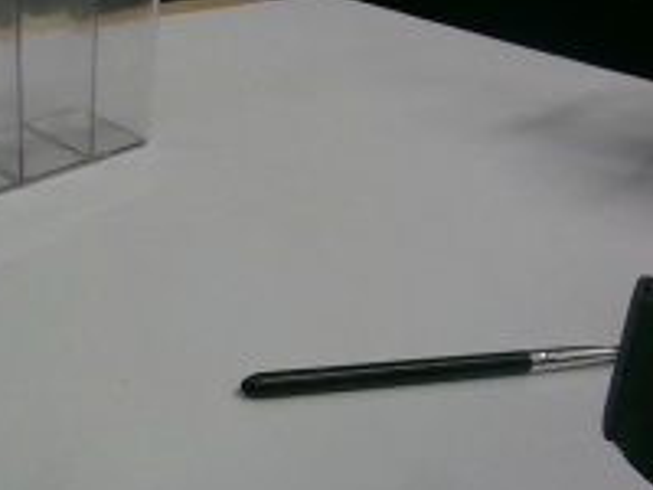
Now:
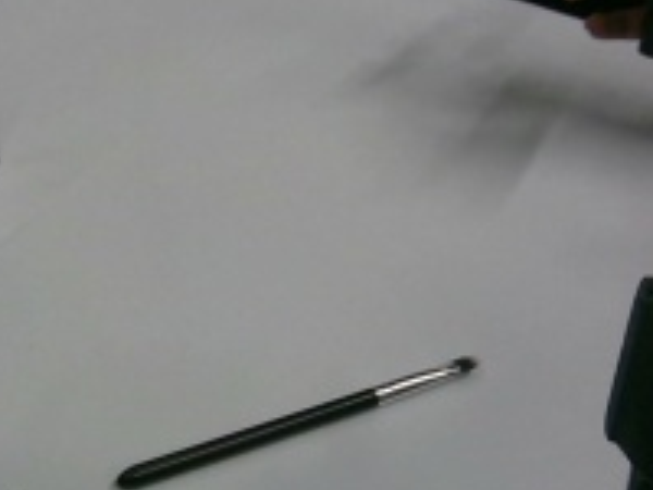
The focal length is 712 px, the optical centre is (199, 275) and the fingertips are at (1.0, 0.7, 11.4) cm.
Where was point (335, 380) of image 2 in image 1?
[481, 343]
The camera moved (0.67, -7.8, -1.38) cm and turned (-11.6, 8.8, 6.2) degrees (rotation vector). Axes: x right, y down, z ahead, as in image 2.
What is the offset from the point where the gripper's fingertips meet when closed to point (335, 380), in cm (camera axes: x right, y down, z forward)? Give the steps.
Match in image 1: (481, 343)
Lens distortion: small
With the camera's turn undone = (481, 343) rotated by (11.6, -8.8, -6.2) degrees = (360, 175)
Shift in y = 175 - 380 = -205 px
Pixels from centre = 175 - 275 = -100 px
Depth = (focal length × move down - pixels from centre × move ahead) / shift = (712 × (-7.8) - (-100) × (-1.38)) / (-205) = (-5553.6 - 138) / (-205) = -5691.6 / (-205) = 27.8 cm
Right of the camera = (x - centre x) × depth / focal length = (335 - 199) × 27.8 / 712 = 5.3 cm
Down from the camera = (y - centre y) × depth / focal length = (380 - 275) × 27.8 / 712 = 4.1 cm
Offset = (right, down, depth) - fingertips = (5.3, 4.1, 27.8) - (1.0, 0.7, 11.4) = (4.3, 3.4, 16.4) cm
Between the fingers? no
